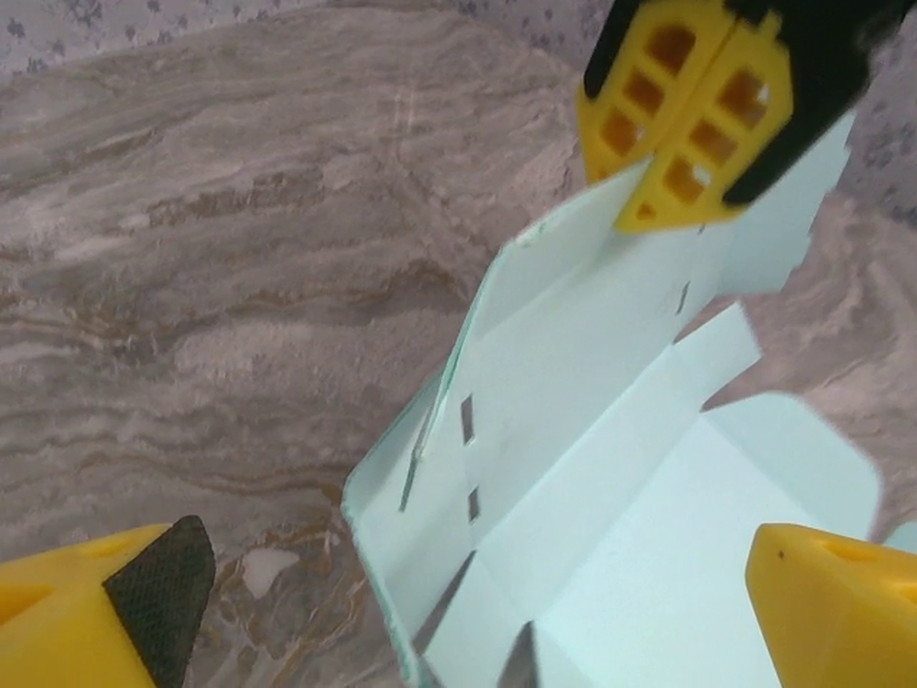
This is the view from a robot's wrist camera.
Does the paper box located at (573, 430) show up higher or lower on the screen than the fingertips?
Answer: Higher.
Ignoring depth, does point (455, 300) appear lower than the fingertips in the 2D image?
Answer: No.
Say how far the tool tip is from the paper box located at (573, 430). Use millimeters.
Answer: 152 mm.
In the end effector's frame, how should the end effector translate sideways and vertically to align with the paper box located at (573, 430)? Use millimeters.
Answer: Right 43 mm; down 64 mm.
